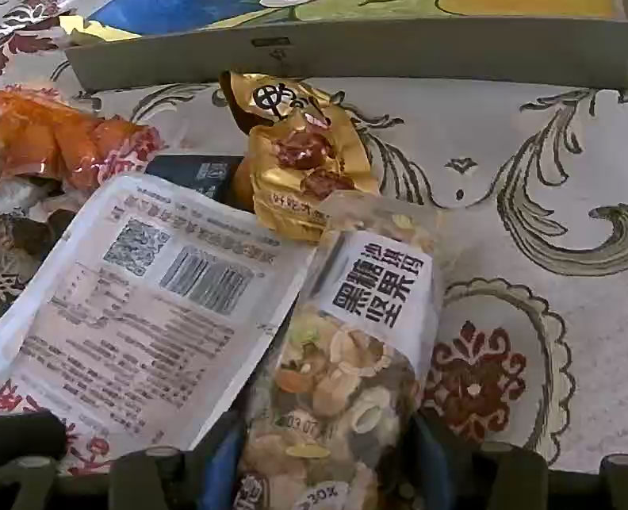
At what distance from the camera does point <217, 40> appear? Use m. 0.305m
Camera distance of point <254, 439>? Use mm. 136mm
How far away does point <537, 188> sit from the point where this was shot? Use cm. 21.9cm
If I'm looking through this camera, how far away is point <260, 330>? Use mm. 182mm
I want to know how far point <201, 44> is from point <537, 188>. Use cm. 19.9cm
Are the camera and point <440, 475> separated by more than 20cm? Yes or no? no
